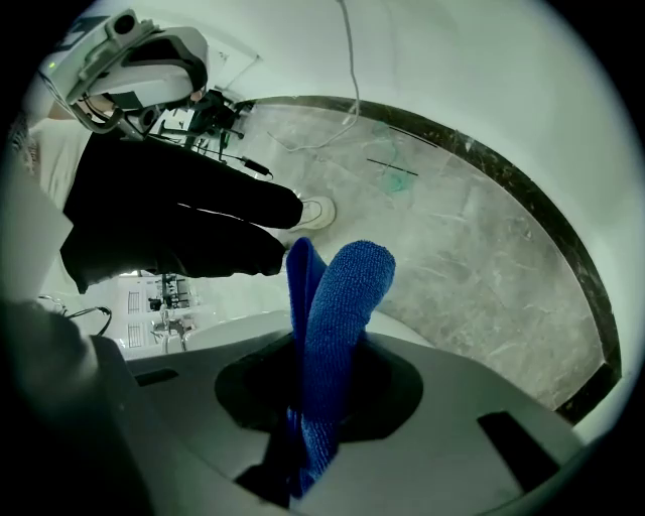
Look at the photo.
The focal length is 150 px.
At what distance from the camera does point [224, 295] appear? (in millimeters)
1278 mm.

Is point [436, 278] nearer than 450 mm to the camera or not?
Yes.

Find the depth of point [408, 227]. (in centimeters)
35.0 cm.

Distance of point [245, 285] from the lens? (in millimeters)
966 mm.

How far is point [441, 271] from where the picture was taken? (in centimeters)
30.0 cm.

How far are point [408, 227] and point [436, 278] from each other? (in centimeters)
14.2 cm.

